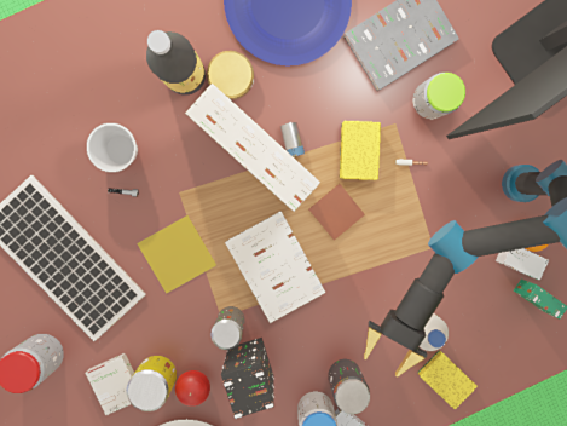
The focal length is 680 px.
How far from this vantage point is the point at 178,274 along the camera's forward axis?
1.300 metres

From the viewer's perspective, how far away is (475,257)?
39.13 inches

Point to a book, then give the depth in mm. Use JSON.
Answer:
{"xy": [400, 36], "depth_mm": 1261}

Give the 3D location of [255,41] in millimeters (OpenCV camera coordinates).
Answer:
(-51, -314, 1274)

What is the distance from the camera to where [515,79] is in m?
1.287

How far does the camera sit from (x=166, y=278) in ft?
4.266

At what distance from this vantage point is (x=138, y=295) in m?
1.289

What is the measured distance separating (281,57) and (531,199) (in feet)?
1.764

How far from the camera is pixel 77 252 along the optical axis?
1.284m

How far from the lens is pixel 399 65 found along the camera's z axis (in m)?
1.264

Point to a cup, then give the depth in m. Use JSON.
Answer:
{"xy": [111, 148], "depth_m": 1.286}

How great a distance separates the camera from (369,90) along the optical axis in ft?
4.243

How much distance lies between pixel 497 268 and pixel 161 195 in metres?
0.660

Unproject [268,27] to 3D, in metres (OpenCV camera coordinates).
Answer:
(-0.026, -0.343, 1.281)

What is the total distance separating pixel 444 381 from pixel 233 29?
2.526 feet

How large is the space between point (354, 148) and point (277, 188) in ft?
1.103
